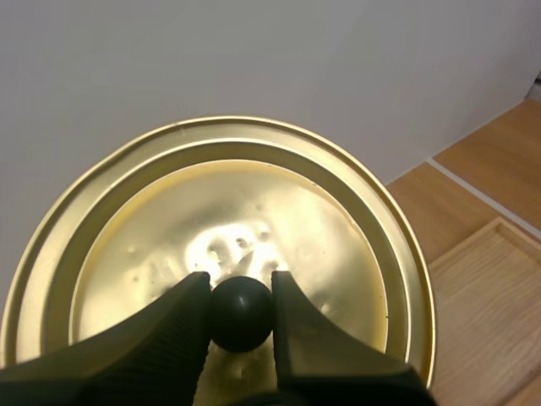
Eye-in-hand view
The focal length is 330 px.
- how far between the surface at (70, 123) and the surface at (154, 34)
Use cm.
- About 8.6 cm
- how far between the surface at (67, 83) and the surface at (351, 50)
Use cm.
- About 24.7 cm
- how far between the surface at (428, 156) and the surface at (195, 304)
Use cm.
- About 55.9 cm
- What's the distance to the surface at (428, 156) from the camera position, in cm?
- About 56.9 cm
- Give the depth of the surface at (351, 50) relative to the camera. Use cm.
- About 32.1 cm
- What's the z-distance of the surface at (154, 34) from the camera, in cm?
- About 22.0 cm
